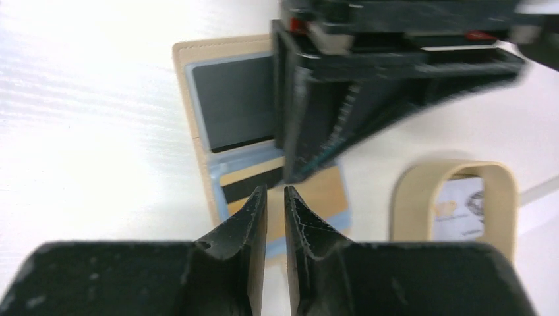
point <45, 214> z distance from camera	0.157 m
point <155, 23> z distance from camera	0.168 m
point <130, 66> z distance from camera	0.165 m
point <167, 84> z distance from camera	0.173 m
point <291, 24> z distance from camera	0.127 m
